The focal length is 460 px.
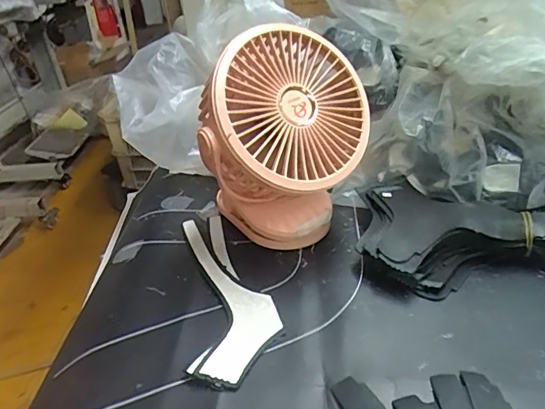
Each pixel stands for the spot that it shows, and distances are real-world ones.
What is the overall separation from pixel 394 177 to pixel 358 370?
202 mm

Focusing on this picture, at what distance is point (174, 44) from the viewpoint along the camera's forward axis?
19.30 inches

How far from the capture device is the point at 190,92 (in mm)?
467

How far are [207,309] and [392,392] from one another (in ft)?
0.462

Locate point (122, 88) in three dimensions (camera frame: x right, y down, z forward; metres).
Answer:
(-0.162, -0.125, 0.496)

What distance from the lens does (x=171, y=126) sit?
45.9 centimetres

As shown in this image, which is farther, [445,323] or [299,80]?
[299,80]

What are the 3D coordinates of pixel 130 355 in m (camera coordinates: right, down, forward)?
(-0.096, 0.102, 0.311)

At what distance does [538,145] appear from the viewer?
0.397 metres

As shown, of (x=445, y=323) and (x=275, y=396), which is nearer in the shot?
(x=275, y=396)

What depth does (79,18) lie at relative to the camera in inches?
84.50

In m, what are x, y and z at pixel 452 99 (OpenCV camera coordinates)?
(0.164, -0.096, 0.420)

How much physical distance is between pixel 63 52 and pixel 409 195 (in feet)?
7.530

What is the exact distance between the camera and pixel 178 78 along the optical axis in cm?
48.3

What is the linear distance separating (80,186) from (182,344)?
188.2cm

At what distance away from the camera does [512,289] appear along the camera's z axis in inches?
13.23

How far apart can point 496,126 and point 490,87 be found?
0.037 meters

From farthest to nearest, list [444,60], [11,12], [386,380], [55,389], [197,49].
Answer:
[11,12] → [197,49] → [444,60] → [55,389] → [386,380]

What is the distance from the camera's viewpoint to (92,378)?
30.5 cm

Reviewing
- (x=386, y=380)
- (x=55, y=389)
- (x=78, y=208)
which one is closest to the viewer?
(x=386, y=380)

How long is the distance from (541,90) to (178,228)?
1.064 feet

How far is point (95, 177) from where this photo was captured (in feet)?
6.616

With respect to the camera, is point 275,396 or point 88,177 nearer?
point 275,396
